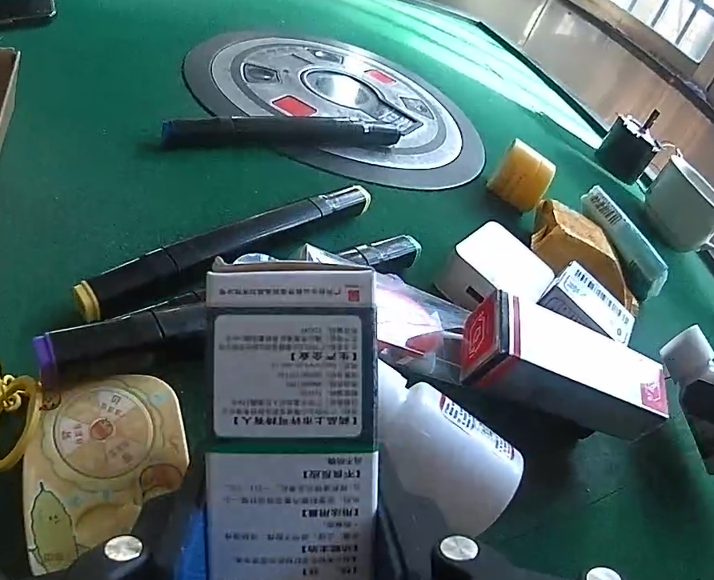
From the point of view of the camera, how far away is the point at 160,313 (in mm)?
153

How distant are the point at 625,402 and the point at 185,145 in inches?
9.33

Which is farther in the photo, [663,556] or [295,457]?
[663,556]

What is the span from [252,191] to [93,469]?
0.522 ft

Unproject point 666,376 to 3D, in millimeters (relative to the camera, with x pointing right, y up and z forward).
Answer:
(200, -50, 267)

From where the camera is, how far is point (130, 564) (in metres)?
0.064

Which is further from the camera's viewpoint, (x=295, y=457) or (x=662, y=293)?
(x=662, y=293)

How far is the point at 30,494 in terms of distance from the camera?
0.312 feet

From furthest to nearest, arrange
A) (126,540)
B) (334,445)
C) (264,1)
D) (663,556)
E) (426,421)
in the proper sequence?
(264,1) → (663,556) → (426,421) → (334,445) → (126,540)

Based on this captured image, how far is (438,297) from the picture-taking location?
0.231m

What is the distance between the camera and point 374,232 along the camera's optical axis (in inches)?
9.71

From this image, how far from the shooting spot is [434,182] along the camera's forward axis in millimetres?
302

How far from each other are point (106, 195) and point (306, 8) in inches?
15.77

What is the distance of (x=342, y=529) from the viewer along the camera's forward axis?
0.286 ft

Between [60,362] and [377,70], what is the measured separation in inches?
14.43

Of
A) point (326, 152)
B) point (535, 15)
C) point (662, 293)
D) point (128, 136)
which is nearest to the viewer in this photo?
point (128, 136)

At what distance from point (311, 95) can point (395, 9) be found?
1.354ft

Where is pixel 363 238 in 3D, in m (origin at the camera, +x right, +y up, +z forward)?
(0.003, 0.025, 0.240)

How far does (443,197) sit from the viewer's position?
0.973ft

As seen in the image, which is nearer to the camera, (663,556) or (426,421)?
(426,421)

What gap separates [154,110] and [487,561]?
27.5cm

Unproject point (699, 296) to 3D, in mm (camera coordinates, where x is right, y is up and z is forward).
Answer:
(323, 1, 382)

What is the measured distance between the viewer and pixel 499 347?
6.26 inches
